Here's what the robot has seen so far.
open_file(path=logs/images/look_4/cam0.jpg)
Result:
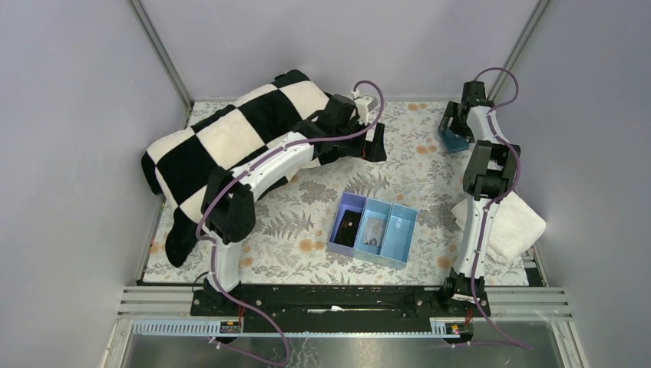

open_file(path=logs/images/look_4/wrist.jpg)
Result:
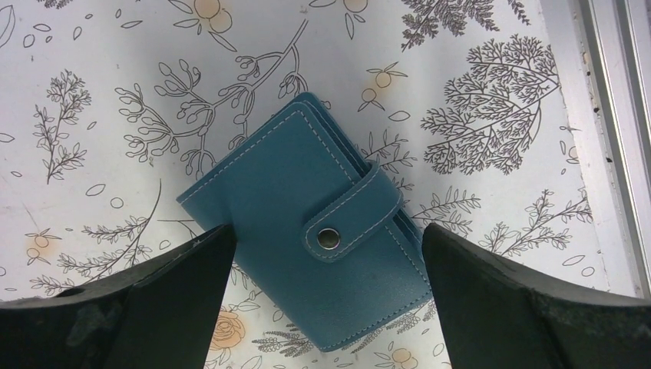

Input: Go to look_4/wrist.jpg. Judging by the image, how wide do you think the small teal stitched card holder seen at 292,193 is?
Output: The small teal stitched card holder seen at 292,193: about 10.3 centimeters.
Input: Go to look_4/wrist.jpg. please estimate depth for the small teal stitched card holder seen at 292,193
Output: About 13.7 centimeters.
